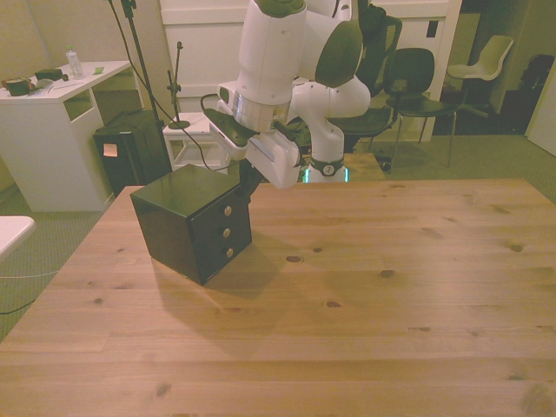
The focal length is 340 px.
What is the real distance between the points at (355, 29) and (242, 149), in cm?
25.4
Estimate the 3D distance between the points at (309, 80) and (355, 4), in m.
0.166
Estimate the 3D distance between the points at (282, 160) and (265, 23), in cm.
18.2
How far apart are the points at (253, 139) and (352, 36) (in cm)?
21.2
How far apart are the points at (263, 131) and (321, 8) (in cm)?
30.5
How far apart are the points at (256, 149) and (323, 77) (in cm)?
15.3
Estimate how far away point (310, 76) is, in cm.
53.4
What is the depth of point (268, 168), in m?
0.548
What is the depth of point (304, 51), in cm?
50.5
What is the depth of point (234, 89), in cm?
54.8
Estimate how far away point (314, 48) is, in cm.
50.1
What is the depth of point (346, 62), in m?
0.503
